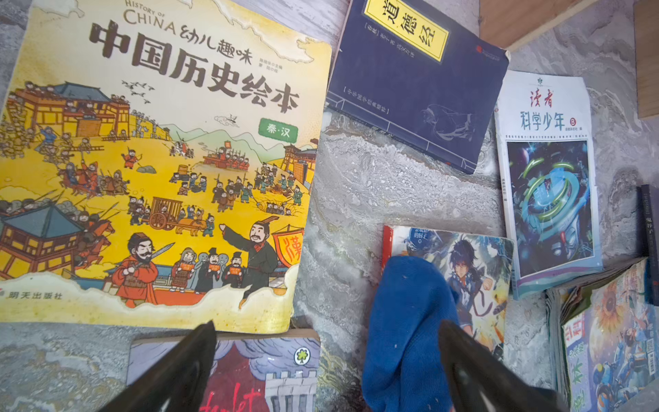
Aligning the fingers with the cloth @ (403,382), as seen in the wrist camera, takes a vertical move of 0.118 meters down.
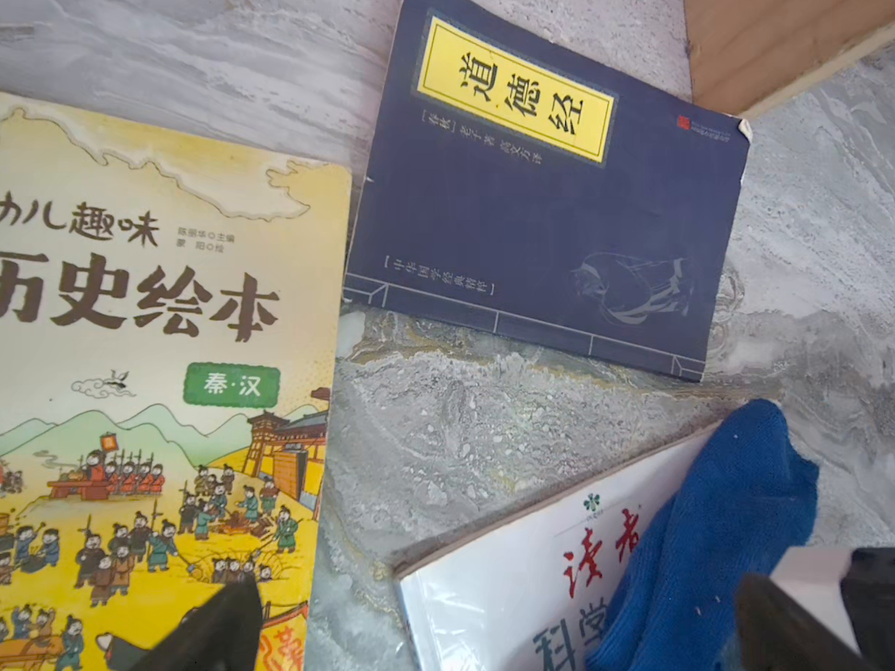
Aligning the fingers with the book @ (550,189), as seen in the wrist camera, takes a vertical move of 0.037 meters up.
